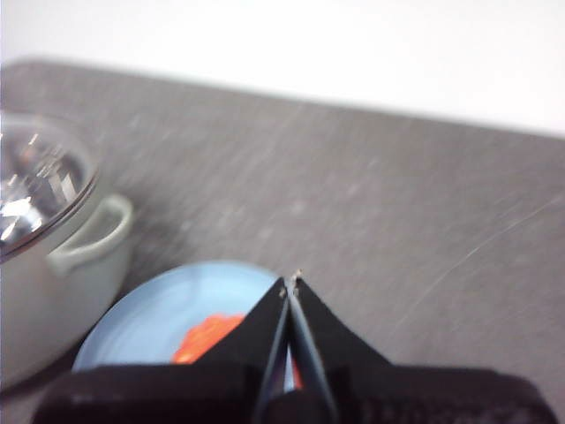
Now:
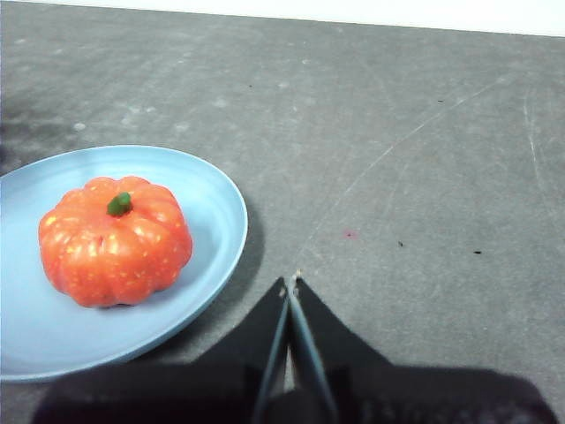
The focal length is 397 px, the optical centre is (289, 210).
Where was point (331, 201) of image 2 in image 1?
[389, 330]
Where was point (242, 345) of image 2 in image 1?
on the gripper
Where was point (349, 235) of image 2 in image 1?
hidden
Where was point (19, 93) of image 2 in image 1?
[137, 183]
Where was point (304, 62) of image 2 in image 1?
[371, 163]
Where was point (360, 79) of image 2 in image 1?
[422, 189]
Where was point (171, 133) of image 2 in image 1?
[258, 239]
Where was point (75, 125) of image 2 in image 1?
[181, 226]
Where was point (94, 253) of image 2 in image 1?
hidden
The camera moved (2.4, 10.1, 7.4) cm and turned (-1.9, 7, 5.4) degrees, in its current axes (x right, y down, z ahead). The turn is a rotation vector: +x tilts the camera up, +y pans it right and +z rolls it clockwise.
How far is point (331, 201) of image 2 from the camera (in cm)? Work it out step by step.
Match in image 1: (389, 330)
Lens distortion: small
With the camera's turn undone = (389, 330) rotated by (1.9, -7, -5.4) degrees = (348, 306)
Parallax in y = 306 - 201 = 105 px
Pixels from centre = 306 - 210 = 96 px
Depth = (focal length × move down - pixels from centre × move ahead) / parallax = (397 × 10.1 - 96 × 7.4) / 105 = (4009.7 - 710.4) / 105 = 3299.3 / 105 = 31.4 cm
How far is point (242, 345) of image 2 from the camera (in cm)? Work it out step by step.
Match in image 1: it moves with the camera, so can't triangulate
Depth ≈ 8.5 cm
